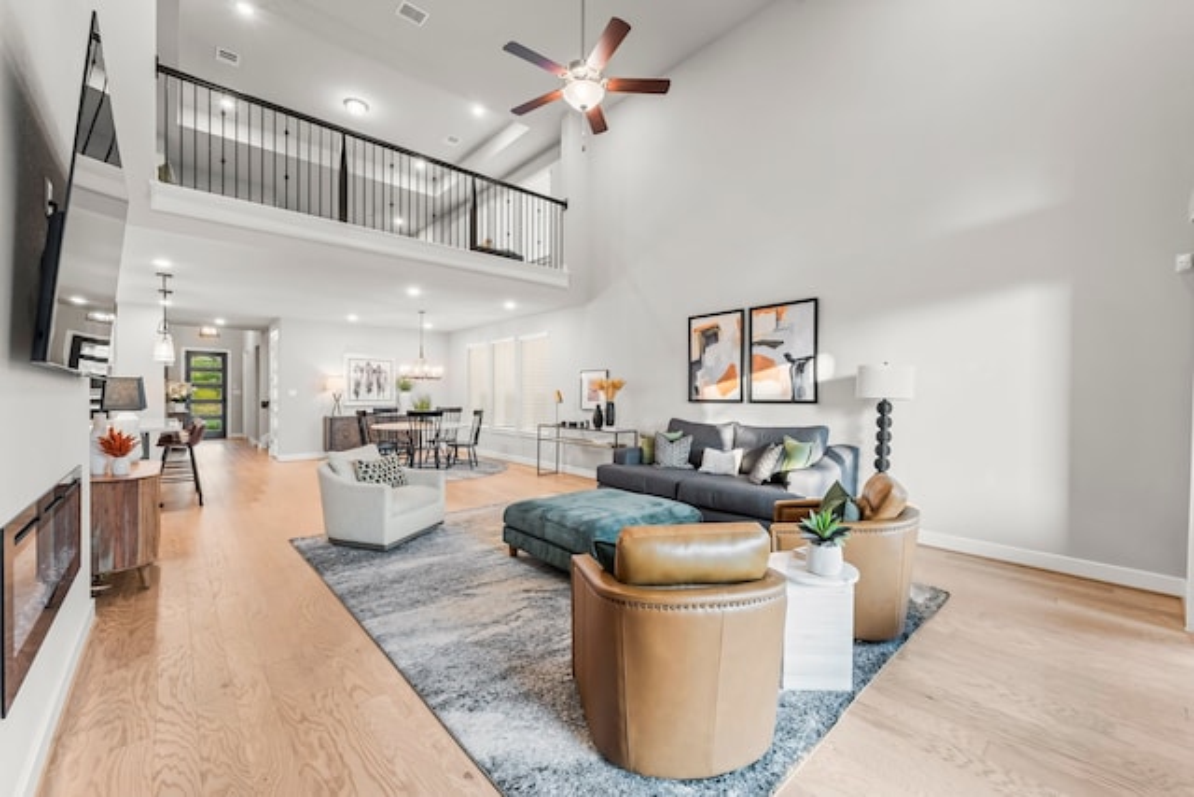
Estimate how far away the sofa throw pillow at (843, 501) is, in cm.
257.4
